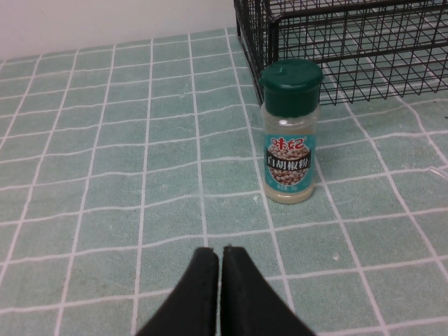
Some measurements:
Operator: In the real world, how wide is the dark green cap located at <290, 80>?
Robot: ~3.3cm
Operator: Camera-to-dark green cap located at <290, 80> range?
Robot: ~25.0cm
